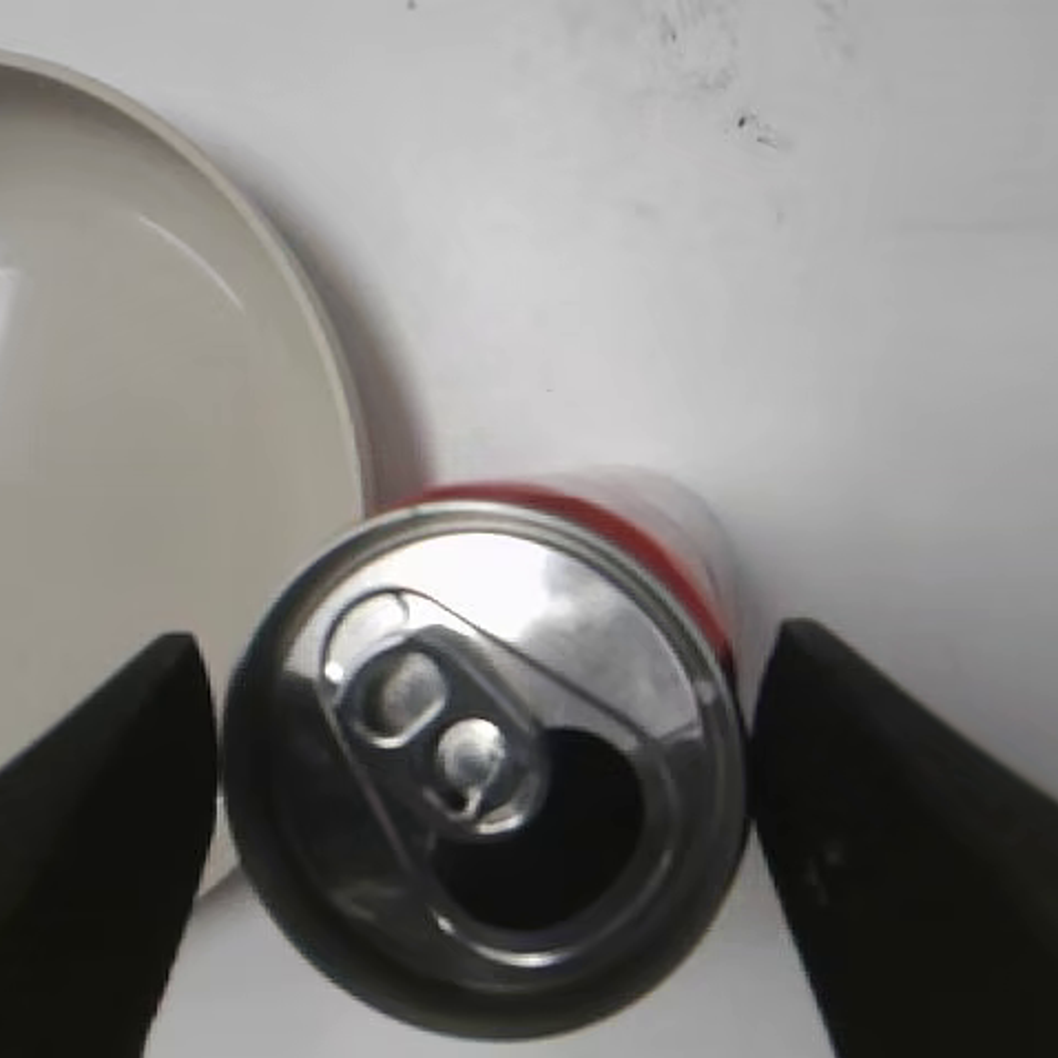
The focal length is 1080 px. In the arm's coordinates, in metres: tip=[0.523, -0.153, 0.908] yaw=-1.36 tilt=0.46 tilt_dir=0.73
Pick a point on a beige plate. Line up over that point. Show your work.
Beige plate: pixel (74, 443)
Spot straight below the gripper: (488, 719)
Gap right in the image: about -0.133 m
Gap up in the image: about 0.033 m
Image right, in the arm's axes = (cos(yaw), sin(yaw)) = (cos(-1.36), sin(-1.36)) = (0.209, -0.978)
Image up, in the arm's axes = (-sin(yaw), cos(yaw)) = (0.978, 0.209)
Move = gap right * image right + gap up * image up = -0.133 * (0.209, -0.978) + 0.033 * (0.978, 0.209) = (0.004, 0.137) m
Target = tip + move = (0.523, -0.153) + (0.004, 0.137) = (0.527, -0.016) m
Length of the move = sqrt(0.004^2 + 0.137^2) = 0.137 m
Already lined up (within 0.02 m)? 0.137 >= 0.02, so no
